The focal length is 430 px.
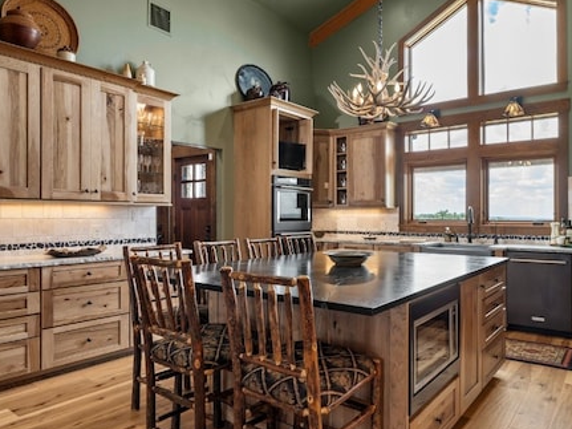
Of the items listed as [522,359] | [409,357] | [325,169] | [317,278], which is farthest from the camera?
[325,169]

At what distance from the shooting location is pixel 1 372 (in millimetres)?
3062

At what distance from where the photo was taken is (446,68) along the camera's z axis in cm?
541

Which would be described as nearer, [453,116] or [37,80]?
[37,80]

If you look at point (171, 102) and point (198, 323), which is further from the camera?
point (171, 102)

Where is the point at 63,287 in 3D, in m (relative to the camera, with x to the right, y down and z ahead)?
(-1.66, 0.55, 3.36)

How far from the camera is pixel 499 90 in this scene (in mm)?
4895

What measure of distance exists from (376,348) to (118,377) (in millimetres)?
2257

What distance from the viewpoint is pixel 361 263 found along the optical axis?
8.77 ft

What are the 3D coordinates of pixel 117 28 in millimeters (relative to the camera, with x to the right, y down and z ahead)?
(-1580, -1758, 4229)

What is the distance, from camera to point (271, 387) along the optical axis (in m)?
1.69

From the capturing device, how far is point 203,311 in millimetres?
2786

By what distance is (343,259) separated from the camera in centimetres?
266

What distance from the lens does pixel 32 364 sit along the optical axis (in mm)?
3189

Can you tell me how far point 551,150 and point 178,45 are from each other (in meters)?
4.21

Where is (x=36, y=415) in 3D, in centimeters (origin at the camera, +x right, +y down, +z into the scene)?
(-149, 121, 270)

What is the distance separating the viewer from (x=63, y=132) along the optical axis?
11.6ft

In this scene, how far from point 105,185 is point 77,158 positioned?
1.00ft

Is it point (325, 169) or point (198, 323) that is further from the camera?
point (325, 169)

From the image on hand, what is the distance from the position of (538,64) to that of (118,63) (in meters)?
4.43

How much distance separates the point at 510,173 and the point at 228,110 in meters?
3.43

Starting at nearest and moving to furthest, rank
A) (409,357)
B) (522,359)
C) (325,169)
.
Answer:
1. (409,357)
2. (522,359)
3. (325,169)

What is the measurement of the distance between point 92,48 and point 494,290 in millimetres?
3920
